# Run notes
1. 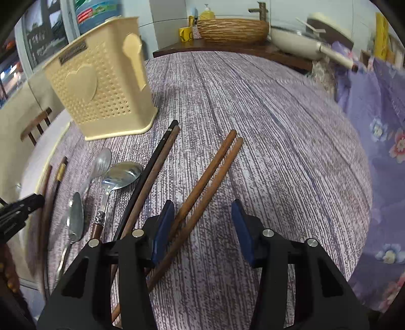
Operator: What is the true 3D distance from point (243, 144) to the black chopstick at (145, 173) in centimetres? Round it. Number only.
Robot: 11
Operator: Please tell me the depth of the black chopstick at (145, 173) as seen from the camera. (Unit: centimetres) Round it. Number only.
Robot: 15
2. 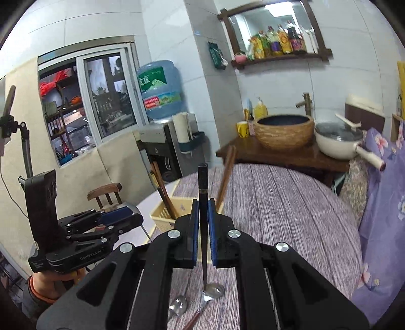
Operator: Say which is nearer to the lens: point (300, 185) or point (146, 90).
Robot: point (300, 185)
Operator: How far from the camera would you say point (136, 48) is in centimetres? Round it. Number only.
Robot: 92
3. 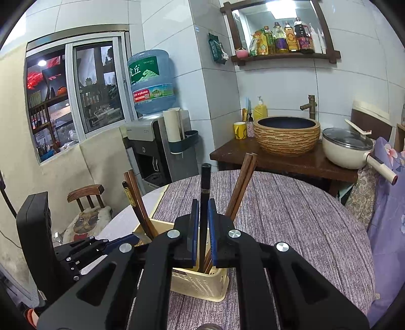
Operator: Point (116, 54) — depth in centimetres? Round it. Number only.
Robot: 77
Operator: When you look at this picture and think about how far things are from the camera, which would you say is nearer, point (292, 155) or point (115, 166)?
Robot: point (292, 155)
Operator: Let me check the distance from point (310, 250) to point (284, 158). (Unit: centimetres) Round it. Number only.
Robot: 50
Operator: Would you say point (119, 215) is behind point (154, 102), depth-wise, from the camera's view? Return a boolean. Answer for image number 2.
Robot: False
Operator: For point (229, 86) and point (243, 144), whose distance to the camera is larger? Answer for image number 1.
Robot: point (229, 86)
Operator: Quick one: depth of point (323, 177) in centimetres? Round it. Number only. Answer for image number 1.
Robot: 13
